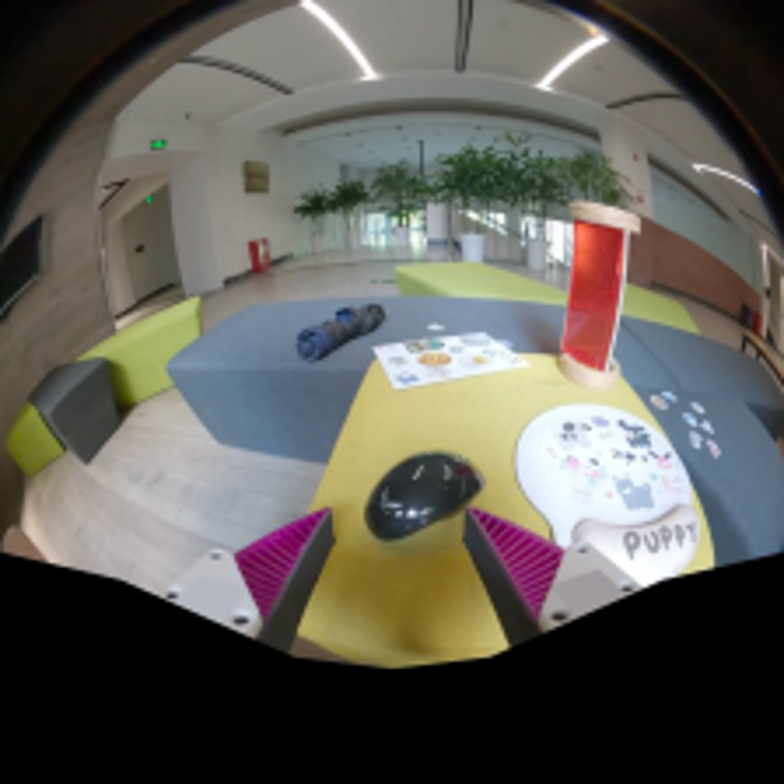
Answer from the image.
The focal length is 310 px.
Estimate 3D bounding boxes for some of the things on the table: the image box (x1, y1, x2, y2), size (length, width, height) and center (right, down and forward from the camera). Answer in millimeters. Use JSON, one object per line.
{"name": "black computer mouse", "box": [364, 452, 483, 539], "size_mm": [97, 49, 32], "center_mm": [26, 83, 232]}

